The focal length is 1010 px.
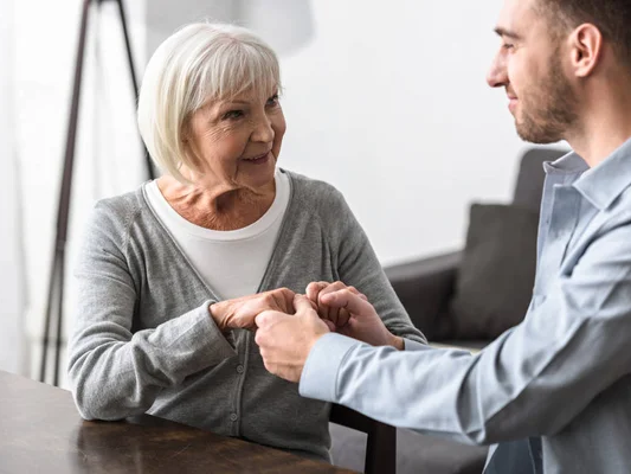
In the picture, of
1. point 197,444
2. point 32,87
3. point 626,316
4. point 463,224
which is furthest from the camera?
point 463,224

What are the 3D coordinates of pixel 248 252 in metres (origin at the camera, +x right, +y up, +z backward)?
(-0.13, -0.03, -1.88)

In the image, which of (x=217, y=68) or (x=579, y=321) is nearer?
(x=579, y=321)

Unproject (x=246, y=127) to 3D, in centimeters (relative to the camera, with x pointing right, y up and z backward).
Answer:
(-13, 20, -186)

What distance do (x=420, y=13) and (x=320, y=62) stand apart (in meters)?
0.55

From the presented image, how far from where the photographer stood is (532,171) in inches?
139

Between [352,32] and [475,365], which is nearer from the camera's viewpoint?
[475,365]

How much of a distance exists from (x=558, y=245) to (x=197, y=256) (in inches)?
27.5

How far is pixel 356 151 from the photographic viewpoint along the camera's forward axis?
4370mm

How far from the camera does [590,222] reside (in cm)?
140

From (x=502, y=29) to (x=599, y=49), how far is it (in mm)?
154

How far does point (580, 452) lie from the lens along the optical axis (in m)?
1.34

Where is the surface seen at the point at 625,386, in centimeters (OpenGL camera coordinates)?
(41, -20, -131)

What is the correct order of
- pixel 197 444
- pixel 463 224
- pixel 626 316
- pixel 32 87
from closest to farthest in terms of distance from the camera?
pixel 626 316
pixel 197 444
pixel 32 87
pixel 463 224

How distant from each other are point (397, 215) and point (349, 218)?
7.71 feet

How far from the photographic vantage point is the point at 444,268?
3.52 metres

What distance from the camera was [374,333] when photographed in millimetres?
1707

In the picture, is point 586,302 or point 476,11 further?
point 476,11

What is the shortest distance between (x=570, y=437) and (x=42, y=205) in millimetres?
2511

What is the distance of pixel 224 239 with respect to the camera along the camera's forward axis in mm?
1873

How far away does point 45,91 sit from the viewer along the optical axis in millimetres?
3412

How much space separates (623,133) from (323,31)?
10.2 ft

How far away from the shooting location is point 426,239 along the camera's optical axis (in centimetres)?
424
